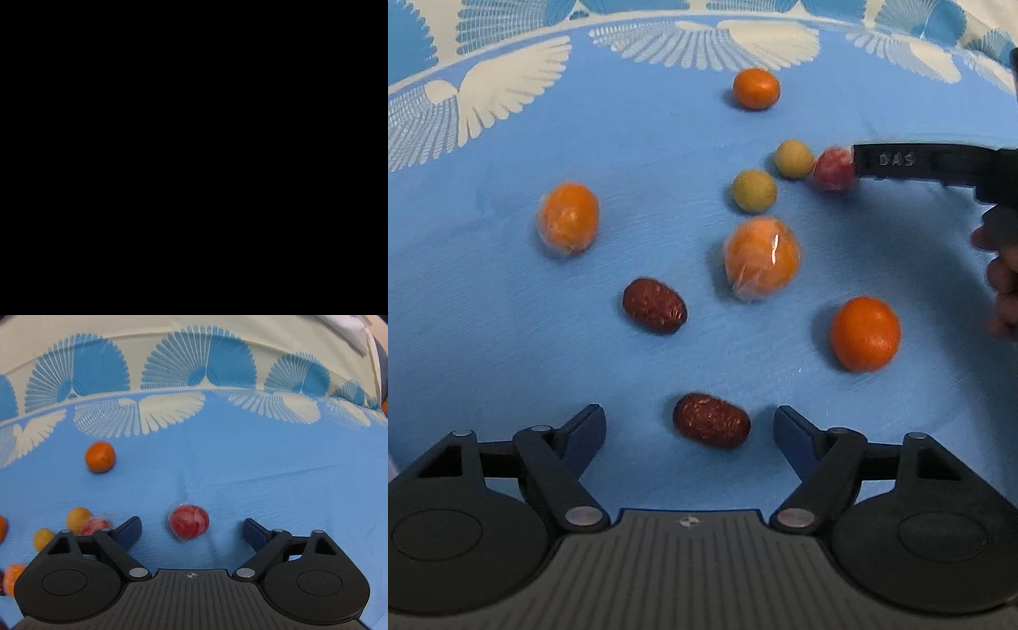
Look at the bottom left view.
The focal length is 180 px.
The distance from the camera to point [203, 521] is 5.6 in.
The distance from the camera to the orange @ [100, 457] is 7.2 in.
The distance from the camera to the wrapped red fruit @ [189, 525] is 5.4 in.
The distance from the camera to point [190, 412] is 11.6 in.
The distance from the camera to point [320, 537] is 2.9 in.
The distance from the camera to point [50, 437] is 10.2 in.
